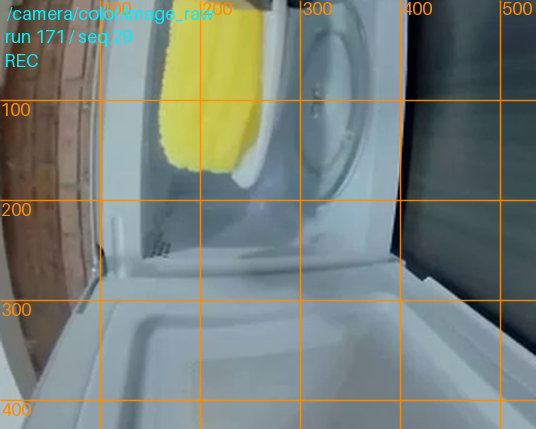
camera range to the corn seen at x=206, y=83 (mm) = 125
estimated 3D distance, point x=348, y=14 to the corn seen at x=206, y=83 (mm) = 191
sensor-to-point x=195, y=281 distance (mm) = 200
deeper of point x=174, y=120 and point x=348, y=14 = point x=348, y=14
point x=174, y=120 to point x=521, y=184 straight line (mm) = 206
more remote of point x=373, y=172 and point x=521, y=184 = point x=373, y=172
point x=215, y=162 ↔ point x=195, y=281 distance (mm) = 94
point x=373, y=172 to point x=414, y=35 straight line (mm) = 134
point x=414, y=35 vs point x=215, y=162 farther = point x=414, y=35
